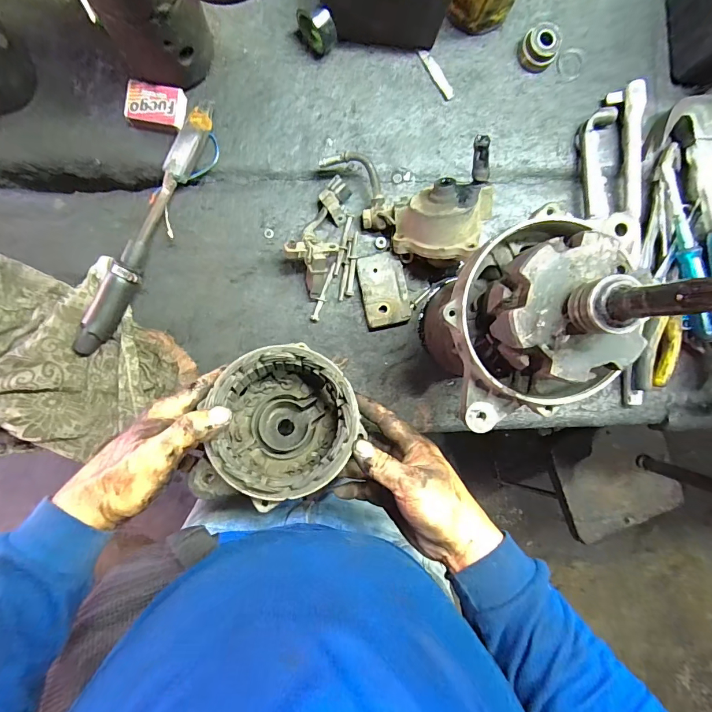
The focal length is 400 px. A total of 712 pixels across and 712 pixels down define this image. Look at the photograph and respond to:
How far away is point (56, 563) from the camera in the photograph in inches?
10.21

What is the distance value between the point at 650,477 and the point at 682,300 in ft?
2.832

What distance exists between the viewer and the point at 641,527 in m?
1.353

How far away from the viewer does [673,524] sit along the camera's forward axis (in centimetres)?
135.7

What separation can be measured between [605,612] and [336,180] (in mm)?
1661

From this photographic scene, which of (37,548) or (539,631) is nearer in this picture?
(37,548)

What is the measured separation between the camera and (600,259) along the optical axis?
0.245 meters

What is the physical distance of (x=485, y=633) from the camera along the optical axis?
0.992 ft

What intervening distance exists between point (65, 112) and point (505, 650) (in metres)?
0.632

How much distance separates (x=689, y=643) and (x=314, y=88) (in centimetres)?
202.0

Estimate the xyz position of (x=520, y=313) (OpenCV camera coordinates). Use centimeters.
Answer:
(10.2, -2.6, 24.4)

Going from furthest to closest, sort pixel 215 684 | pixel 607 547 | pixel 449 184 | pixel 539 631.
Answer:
pixel 607 547 → pixel 449 184 → pixel 539 631 → pixel 215 684

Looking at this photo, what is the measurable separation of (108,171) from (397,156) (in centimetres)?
31.4

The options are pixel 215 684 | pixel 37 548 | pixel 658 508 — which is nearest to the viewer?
pixel 215 684

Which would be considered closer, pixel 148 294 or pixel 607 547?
pixel 148 294

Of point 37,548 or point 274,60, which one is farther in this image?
point 274,60

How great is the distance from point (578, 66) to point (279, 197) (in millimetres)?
370

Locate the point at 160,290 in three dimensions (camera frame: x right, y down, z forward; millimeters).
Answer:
(-216, -72, 436)

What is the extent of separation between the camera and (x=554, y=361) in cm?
24.7

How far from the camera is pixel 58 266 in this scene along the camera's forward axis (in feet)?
1.390

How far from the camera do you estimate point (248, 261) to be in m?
0.439

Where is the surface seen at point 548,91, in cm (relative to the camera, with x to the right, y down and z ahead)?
(21.8, -29.9, 44.7)

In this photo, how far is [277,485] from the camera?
1.031 ft
